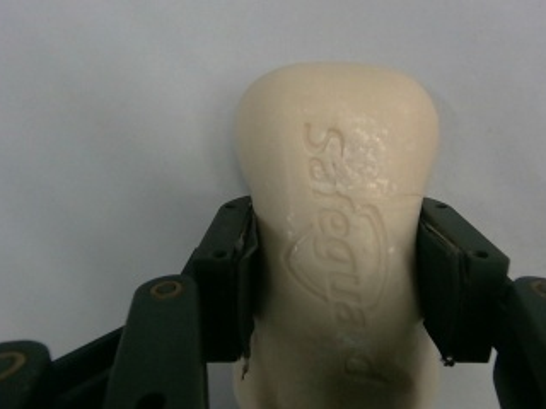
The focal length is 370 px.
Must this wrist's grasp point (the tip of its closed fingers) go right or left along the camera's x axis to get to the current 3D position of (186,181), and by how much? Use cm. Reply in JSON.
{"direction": "left", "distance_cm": 4.4}

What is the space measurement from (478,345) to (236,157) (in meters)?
0.082

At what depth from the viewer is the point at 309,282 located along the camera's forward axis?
2.80 inches

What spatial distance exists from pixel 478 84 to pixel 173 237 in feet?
0.357

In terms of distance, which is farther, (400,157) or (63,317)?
(63,317)

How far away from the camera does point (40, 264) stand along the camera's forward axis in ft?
0.393

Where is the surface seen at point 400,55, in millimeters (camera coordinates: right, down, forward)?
(40, -47, 114)

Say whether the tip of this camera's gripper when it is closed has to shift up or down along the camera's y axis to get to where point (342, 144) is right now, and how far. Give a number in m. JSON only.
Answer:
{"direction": "up", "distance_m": 0.018}

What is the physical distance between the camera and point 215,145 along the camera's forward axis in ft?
0.386

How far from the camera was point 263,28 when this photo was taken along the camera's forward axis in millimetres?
116

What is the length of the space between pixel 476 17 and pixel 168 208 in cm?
11.6

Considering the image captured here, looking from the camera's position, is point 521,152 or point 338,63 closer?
point 338,63

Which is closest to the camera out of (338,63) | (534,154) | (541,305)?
(541,305)

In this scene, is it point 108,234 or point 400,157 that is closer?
point 400,157

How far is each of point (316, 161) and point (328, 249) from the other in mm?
17

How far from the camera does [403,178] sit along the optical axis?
0.240 feet

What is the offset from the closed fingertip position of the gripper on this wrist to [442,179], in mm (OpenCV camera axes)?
(37, -14, 4)

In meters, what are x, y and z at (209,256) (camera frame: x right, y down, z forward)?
(-0.012, 0.010, 0.069)

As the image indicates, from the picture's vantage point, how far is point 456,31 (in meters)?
0.114

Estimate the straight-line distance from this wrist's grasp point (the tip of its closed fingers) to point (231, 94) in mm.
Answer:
51

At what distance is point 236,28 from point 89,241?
0.080 meters

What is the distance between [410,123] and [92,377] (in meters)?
0.074

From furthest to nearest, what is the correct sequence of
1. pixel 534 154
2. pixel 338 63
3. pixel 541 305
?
1. pixel 534 154
2. pixel 338 63
3. pixel 541 305

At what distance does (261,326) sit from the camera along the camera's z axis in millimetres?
80

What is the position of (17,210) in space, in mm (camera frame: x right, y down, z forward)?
(-78, 2, 119)

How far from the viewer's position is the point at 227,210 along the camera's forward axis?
8.9cm

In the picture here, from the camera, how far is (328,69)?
0.077 m
